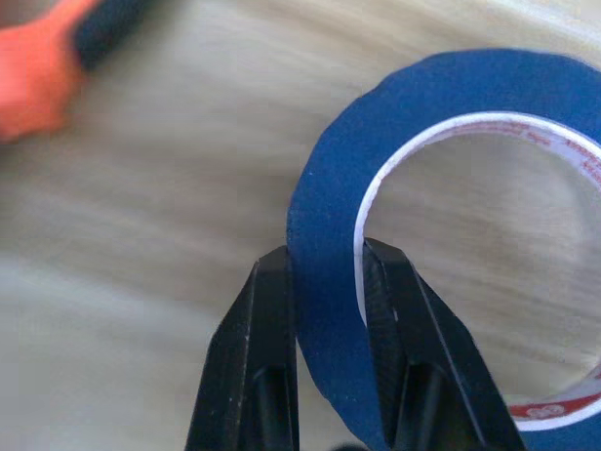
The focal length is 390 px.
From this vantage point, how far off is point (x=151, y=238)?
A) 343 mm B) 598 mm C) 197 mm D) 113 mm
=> D
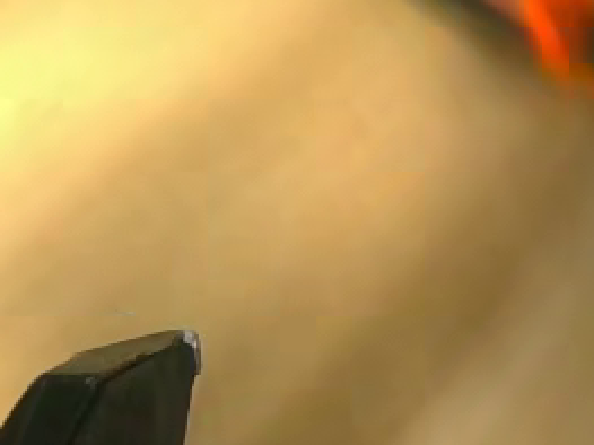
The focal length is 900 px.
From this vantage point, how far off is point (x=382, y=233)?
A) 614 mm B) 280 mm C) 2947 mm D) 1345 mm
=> B
